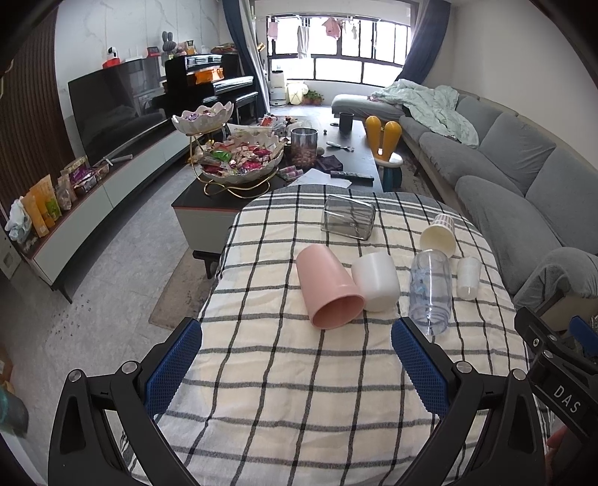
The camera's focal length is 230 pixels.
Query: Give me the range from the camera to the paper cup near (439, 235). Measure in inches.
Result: 14.2 inches.
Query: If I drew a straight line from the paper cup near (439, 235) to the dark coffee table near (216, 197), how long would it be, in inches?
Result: 25.0 inches.
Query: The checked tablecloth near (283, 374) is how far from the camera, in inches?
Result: 10.3 inches.
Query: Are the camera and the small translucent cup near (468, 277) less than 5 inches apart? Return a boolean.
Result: False
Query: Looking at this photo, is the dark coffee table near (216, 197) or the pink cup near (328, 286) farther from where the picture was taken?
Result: The dark coffee table.
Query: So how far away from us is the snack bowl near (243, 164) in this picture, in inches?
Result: 26.1 inches.
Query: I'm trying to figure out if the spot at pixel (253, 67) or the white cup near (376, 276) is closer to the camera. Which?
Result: The white cup near (376, 276).
